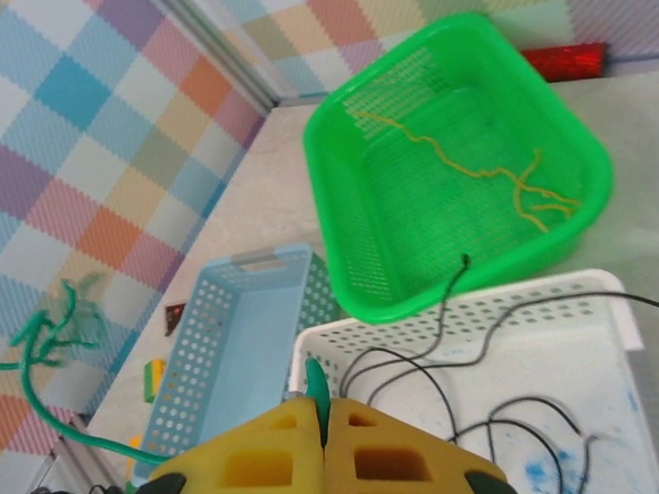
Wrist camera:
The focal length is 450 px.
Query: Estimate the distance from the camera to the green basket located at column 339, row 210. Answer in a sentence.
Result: It's 21.3 in away.
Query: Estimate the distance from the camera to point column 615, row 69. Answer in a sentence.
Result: It's 20.8 in away.
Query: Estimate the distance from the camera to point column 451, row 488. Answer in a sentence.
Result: It's 2.3 in away.
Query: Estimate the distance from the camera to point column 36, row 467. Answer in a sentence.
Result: It's 30.0 in away.
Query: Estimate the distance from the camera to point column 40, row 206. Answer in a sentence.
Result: It's 27.7 in away.
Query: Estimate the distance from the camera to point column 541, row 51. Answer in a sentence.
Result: It's 22.2 in away.
